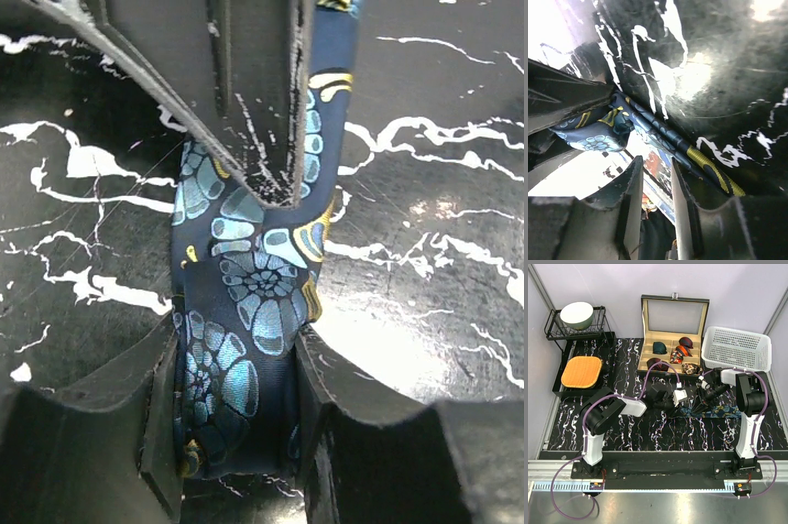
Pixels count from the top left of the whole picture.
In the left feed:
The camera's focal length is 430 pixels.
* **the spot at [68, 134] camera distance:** 6.4 inches
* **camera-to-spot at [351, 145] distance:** 7.0 inches
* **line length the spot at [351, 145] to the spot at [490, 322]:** 3.5 inches
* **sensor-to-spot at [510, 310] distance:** 6.7 inches
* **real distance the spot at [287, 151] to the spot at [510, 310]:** 4.4 inches
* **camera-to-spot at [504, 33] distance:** 7.9 inches
